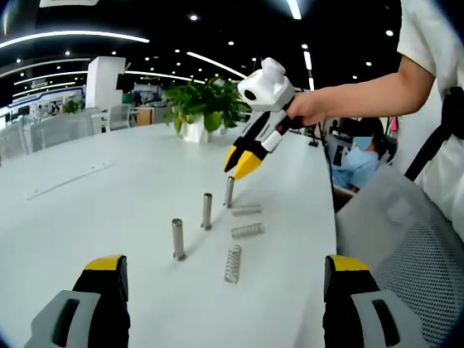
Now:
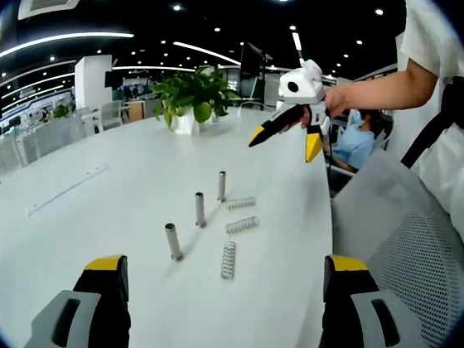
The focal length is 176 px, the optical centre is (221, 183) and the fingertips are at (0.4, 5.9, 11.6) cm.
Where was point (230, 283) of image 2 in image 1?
[233, 285]
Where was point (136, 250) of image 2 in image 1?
[137, 246]
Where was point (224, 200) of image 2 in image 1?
[231, 206]
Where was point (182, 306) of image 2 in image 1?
[182, 307]
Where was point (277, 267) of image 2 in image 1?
[281, 272]
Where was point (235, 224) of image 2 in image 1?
[241, 229]
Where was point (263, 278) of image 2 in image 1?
[267, 283]
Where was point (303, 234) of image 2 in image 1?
[307, 243]
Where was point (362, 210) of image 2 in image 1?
[366, 222]
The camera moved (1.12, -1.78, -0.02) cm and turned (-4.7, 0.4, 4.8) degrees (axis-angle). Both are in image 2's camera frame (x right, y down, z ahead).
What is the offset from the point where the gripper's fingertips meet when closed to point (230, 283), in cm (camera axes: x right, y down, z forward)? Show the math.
In image 1: (233, 285)
Lens distortion: large, but it mostly cancels out here
With the camera's turn undone = (233, 285) rotated by (4.7, -0.4, -4.8) degrees = (239, 265)
Parallax in y = 265 - 283 = -18 px
Pixels from centre = 265 - 183 = 82 px
Depth = (focal length * move down - pixels from centre * move ahead) / parallax = (176 * (-1.78) - 82 * (-0.02)) / (-18) = (-313.28 - (-1.64)) / (-18) = -311.64 / (-18) = 17.3 cm
Right of the camera ~ 1.0 cm
Down from the camera ~ 11.1 cm
From the fingertips = (right, down, depth) - fingertips = (1.0, 11.1, 17.3) - (0.4, 5.9, 11.6) = (0.6, 5.2, 5.7) cm
Between the fingers? no
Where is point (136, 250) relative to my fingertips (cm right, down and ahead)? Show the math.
In image 1: (137, 246)
Lens distortion: too large to triangulate
Depth ~ 21.2 cm
Right of the camera ~ -12.0 cm
Down from the camera ~ 9.4 cm
From the fingertips = (right, down, depth) - fingertips = (-12.0, 9.4, 21.2) - (0.4, 5.9, 11.6) = (-12.4, 3.5, 9.6) cm
Between the fingers? no
